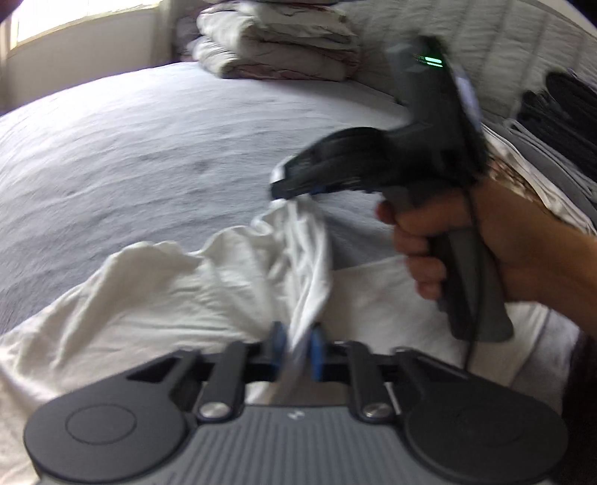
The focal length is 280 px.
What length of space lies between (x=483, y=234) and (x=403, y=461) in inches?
5.30

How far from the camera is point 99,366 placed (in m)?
0.12

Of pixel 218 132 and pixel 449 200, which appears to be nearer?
pixel 449 200

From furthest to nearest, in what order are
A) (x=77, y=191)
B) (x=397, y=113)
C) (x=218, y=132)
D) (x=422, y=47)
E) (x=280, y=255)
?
1. (x=397, y=113)
2. (x=218, y=132)
3. (x=77, y=191)
4. (x=280, y=255)
5. (x=422, y=47)

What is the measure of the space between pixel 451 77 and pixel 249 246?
165 millimetres

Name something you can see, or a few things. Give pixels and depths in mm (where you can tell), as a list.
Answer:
- padded headboard [503,48]
- white garment [156,294]: 160 mm
- grey bed [149,149]: 329 mm

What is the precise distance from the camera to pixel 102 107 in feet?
1.64

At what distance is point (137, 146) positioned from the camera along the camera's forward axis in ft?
1.10

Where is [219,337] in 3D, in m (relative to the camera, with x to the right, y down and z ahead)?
(-0.043, 0.042, 0.149)

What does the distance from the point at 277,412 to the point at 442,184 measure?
0.14m

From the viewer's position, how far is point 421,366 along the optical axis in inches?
3.25

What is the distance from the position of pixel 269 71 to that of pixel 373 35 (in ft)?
1.66

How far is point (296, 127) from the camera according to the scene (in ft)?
1.43

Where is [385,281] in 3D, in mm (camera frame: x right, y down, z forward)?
(70, 15, 209)

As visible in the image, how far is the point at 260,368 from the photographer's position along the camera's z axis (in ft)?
0.31

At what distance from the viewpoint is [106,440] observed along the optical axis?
0.135ft

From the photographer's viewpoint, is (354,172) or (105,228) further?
(105,228)

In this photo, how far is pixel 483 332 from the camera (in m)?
0.14
